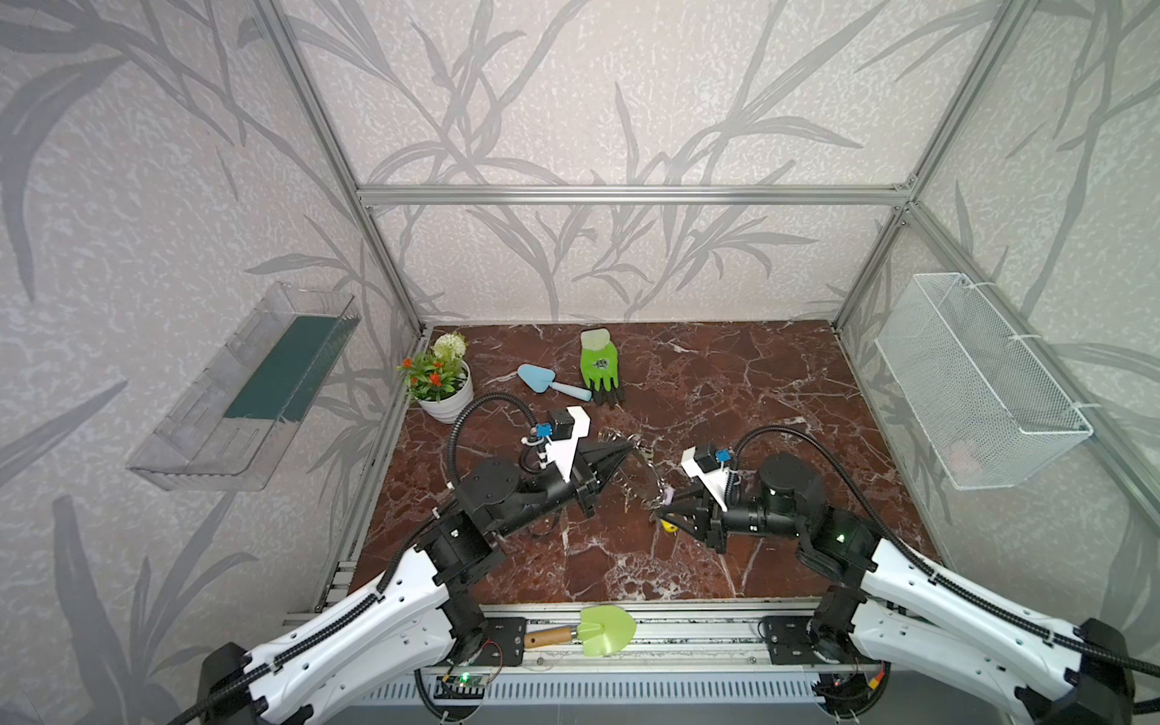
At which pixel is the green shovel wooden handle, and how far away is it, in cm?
(600, 631), 75.1 cm
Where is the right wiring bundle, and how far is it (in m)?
(844, 695), 0.736 m
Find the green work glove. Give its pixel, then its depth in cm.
(599, 359), 113.8 cm
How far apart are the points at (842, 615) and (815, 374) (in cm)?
61.1
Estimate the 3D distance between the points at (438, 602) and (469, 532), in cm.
7.8
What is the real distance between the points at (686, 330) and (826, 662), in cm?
77.8
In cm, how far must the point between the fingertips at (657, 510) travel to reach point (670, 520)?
2.6
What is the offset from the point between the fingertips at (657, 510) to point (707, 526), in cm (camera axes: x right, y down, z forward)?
6.5, 0.6, -5.0
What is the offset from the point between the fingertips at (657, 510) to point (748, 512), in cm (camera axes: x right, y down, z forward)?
11.7, -1.8, -6.3
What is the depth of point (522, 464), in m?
0.567
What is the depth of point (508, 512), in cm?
51.0
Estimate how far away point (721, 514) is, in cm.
59.6
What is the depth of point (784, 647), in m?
0.741
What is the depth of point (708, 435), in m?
1.015
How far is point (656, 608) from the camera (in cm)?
81.0
